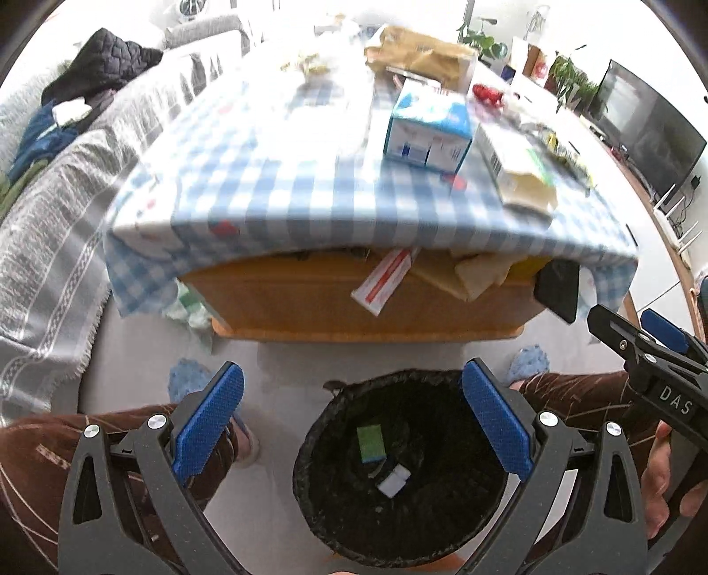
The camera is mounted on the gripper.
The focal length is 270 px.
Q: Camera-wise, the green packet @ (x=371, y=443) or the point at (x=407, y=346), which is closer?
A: the green packet @ (x=371, y=443)
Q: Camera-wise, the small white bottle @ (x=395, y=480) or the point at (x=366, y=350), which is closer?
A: the small white bottle @ (x=395, y=480)
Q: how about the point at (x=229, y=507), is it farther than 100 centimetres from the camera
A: nope
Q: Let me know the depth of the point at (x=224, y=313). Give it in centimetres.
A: 38.0 centimetres
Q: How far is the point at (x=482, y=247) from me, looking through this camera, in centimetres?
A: 19.4 centimetres
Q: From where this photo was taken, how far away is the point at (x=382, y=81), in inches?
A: 12.2 inches
